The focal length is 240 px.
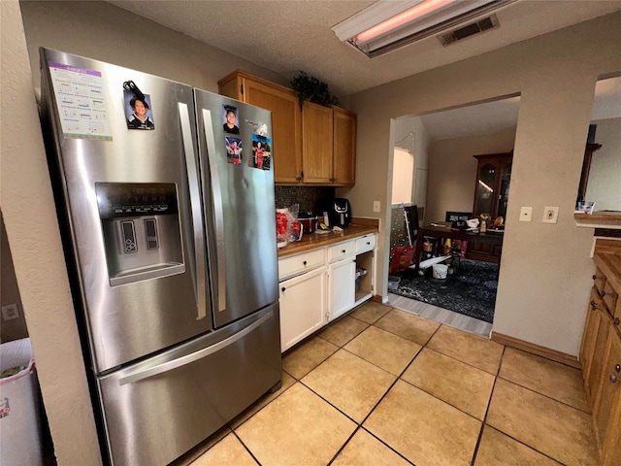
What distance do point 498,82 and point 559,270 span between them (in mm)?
1514

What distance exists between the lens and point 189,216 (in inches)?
41.4

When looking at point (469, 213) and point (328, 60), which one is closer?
point (328, 60)

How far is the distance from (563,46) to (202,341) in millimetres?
2898

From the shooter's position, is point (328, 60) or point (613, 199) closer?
point (328, 60)

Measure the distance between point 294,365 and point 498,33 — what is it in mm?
2784

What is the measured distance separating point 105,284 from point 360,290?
249 cm

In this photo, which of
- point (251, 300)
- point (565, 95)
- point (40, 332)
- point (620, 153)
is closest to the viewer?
point (40, 332)

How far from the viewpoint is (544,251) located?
1.85 metres

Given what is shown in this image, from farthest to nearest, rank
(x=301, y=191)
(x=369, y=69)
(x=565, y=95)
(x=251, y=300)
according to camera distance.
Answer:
(x=301, y=191), (x=369, y=69), (x=565, y=95), (x=251, y=300)

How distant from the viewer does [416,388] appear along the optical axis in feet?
5.26

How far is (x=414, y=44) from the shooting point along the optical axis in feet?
5.84

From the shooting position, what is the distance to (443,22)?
1.48 meters

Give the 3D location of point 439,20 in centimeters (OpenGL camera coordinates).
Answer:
(78, 128, -146)

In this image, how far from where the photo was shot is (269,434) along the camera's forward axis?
4.31ft

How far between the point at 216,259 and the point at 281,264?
60cm

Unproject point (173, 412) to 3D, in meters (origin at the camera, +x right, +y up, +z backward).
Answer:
(-0.62, -0.81, -1.09)

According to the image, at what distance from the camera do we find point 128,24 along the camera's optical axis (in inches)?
57.5

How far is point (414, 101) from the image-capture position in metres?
2.29

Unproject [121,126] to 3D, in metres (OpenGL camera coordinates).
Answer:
(-0.67, 0.38, -0.86)

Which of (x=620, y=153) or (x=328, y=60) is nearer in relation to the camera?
(x=328, y=60)

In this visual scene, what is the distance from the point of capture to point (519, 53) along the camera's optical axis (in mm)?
1787

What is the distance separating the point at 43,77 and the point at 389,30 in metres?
1.80
